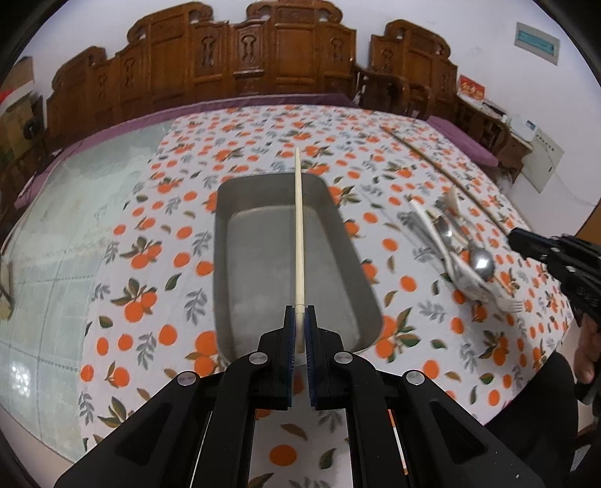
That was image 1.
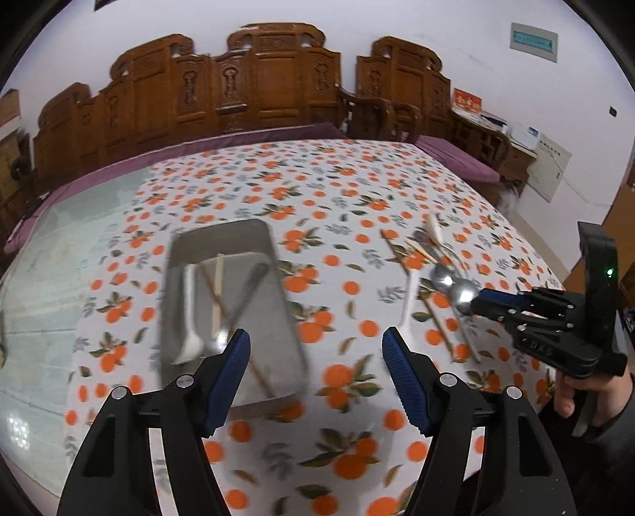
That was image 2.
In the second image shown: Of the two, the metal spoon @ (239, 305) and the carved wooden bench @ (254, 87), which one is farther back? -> carved wooden bench
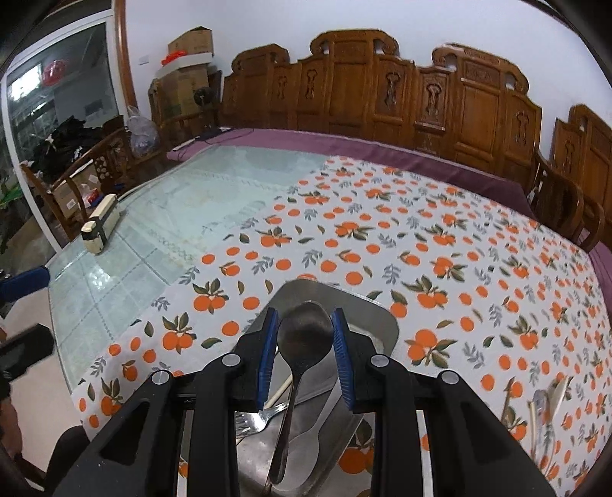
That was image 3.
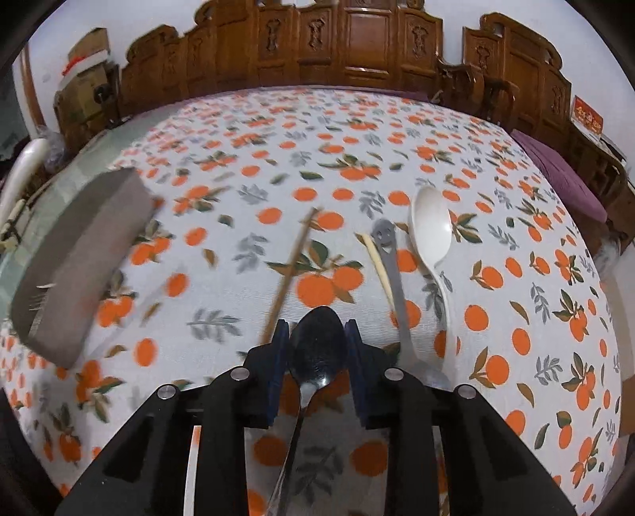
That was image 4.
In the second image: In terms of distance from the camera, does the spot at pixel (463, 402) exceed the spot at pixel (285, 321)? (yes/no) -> No.
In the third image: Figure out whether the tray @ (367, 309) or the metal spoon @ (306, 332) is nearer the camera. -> metal spoon
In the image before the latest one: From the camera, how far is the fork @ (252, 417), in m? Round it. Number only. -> 0.18
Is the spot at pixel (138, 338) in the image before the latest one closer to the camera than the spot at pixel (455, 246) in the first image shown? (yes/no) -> Yes.
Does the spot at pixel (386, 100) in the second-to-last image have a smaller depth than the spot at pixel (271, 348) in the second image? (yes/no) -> No.
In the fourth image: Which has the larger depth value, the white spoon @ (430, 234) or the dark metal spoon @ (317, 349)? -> white spoon
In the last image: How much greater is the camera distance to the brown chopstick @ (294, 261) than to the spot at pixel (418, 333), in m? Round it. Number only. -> 0.03
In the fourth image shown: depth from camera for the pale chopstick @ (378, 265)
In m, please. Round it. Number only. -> 0.17
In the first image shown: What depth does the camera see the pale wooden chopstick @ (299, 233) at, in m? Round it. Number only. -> 0.17
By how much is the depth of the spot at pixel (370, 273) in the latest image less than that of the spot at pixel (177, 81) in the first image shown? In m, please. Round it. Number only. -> 0.69
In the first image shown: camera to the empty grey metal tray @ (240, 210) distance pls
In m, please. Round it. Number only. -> 0.28
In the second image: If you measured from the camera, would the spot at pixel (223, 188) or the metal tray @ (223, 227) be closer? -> metal tray @ (223, 227)
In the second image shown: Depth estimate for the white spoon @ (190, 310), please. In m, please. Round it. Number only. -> 0.24
